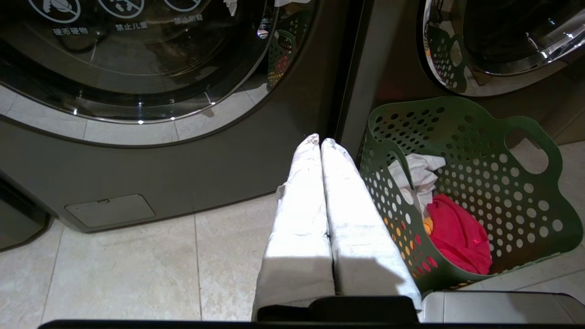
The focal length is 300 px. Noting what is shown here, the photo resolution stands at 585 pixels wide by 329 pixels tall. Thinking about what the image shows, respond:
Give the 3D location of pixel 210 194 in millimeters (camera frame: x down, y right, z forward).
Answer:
(68, -193, 744)

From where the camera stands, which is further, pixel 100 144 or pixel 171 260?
pixel 171 260

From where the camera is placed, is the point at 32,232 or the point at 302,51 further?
the point at 32,232

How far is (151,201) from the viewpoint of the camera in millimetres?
701

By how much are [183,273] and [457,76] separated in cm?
74.2

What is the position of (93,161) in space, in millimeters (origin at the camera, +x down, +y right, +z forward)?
(-11, -362, 561)

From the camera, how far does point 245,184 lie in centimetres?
76.0

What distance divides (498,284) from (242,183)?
0.653 m

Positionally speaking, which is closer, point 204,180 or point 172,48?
point 172,48

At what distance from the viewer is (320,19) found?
473 mm

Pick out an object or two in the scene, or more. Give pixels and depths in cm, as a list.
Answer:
- basket [480, 183]: 65.8 cm

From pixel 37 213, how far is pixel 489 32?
1.073 meters

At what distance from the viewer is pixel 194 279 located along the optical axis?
703 mm

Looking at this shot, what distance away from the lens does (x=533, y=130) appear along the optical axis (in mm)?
535

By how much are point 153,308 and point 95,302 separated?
13.6 centimetres

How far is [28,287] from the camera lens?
2.284 feet

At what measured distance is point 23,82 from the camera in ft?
1.382

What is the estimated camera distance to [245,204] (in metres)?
0.824
